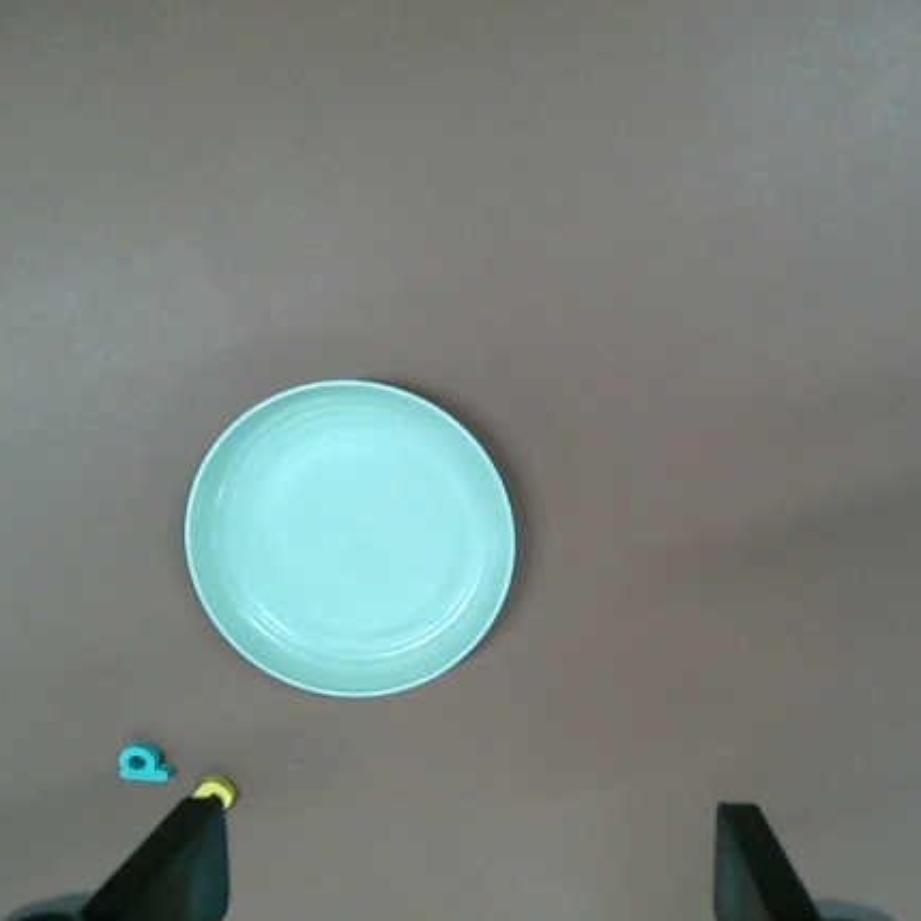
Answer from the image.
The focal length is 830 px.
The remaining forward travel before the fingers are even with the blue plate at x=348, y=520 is 0.364 m.
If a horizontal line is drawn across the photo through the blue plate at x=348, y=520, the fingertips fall below it.
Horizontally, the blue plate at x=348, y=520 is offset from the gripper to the left.
